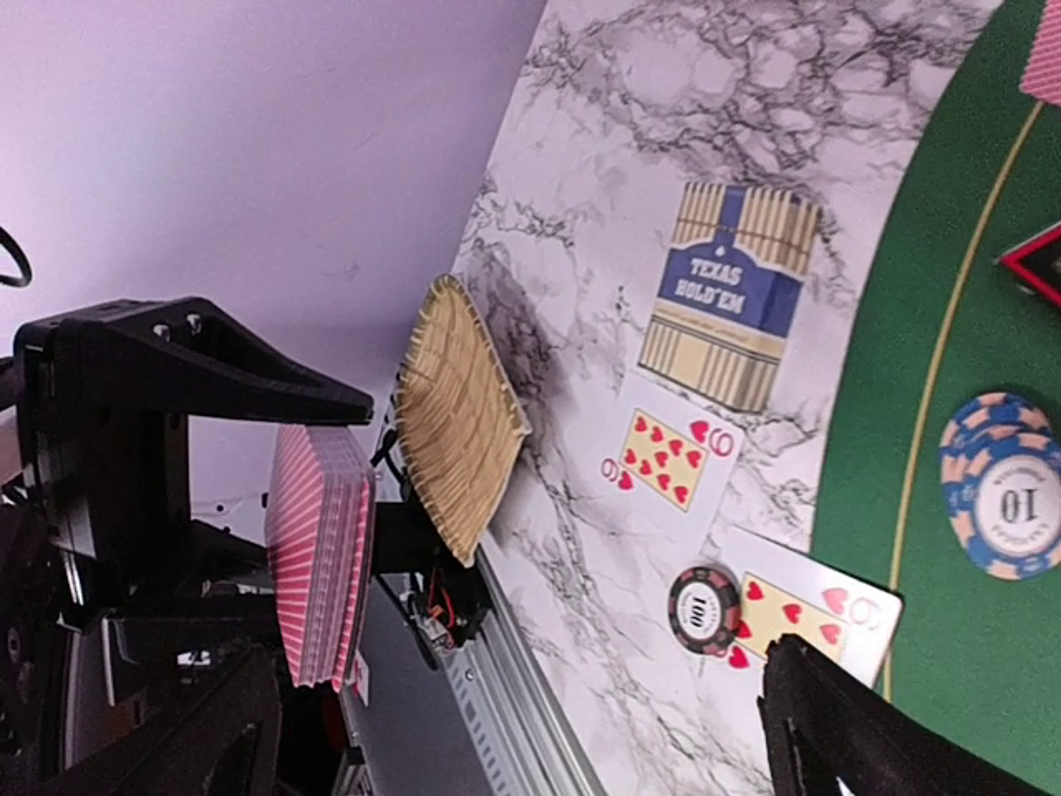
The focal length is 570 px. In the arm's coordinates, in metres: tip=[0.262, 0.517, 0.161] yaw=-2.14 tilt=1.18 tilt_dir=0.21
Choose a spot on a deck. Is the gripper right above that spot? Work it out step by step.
Deck: pixel (320, 556)
Where the gripper would land: (875, 591)
Error right in the image ≈ -0.041 m
Error up in the image ≈ 0.023 m
Image right, in the arm's axes = (cos(yaw), sin(yaw)) = (cos(-2.14), sin(-2.14)) = (-0.539, -0.842)
Image up, in the arm's axes = (-sin(yaw), cos(yaw)) = (0.842, -0.539)
Move = error right × image right + error up × image up = -0.041 × (-0.539, -0.842) + 0.023 × (0.842, -0.539) = (0.041, 0.022) m
Goal = tip + move = (0.262, 0.517) + (0.041, 0.022) = (0.303, 0.539) m
Length of the move = √(0.041² + 0.022²) = 0.047 m
Lined up (within 0.02 m)? 0.047 ≥ 0.02, so no
